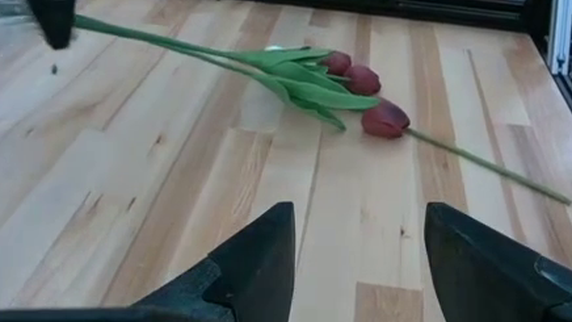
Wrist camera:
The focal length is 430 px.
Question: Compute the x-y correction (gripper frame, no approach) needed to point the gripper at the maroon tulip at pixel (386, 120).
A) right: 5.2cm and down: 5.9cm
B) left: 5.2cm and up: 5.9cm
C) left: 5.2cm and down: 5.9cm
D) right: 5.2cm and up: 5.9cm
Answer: A) right: 5.2cm and down: 5.9cm

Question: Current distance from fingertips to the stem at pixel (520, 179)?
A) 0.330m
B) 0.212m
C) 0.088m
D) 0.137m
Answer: A) 0.330m

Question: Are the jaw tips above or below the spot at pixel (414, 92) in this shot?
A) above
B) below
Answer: B) below

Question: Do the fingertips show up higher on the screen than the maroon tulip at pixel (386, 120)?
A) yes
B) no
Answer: B) no

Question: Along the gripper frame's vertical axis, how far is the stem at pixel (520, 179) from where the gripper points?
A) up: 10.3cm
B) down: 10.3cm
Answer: B) down: 10.3cm

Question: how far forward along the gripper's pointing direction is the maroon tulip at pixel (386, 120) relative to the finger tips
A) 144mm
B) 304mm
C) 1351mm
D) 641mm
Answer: B) 304mm

